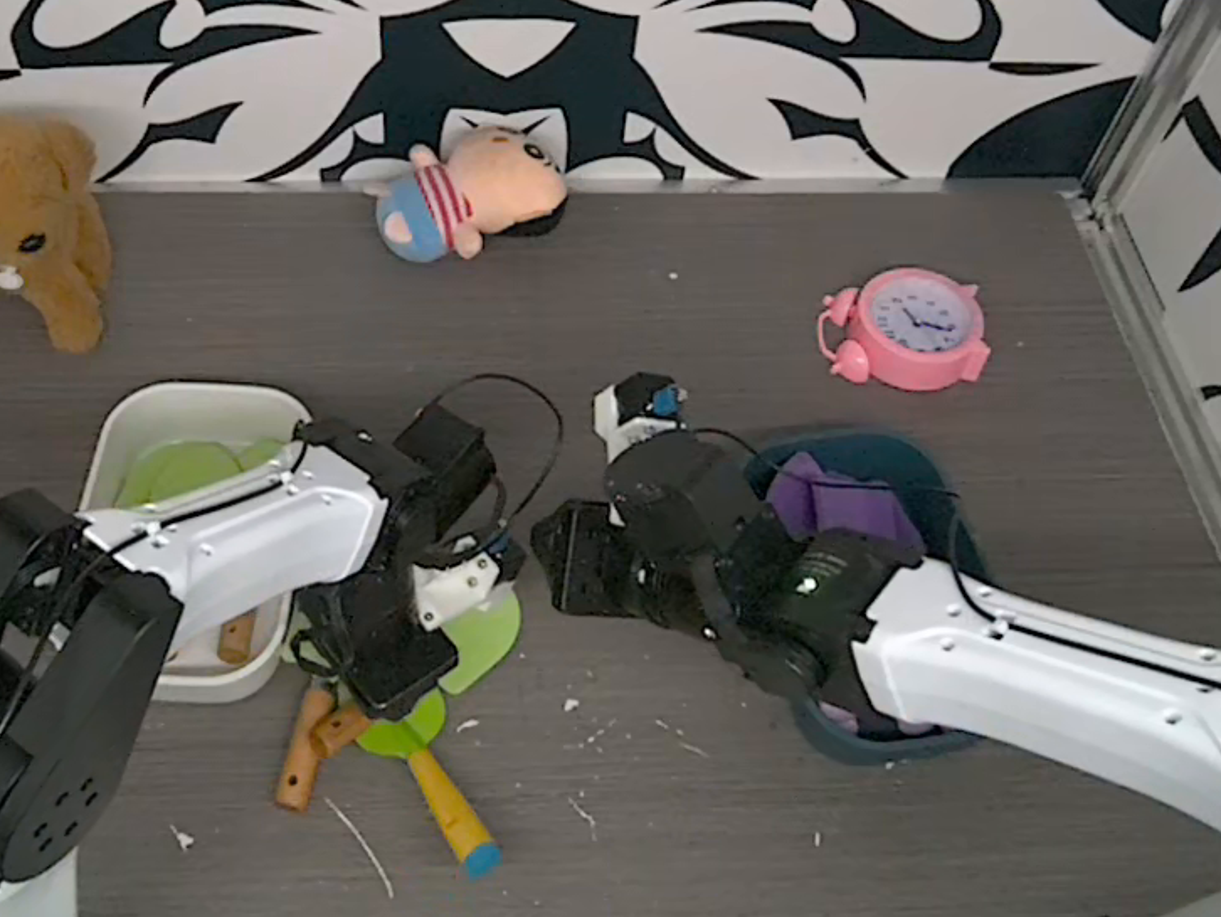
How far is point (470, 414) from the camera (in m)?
0.797
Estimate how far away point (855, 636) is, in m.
0.585
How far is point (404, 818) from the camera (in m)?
0.861
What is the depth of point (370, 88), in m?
1.188
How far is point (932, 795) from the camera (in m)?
0.869
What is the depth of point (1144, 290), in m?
1.227
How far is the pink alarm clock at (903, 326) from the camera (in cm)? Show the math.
Edge pixels: (903, 261), (903, 391)
Physical size ~ 11.1 cm
Size in pixels = 391 - 261 = 130 px
Focal length ~ 1270 px
Distance from the camera = focal length * physical size / size in pixels = 1270 * 11.1 / 130 = 108.4 cm
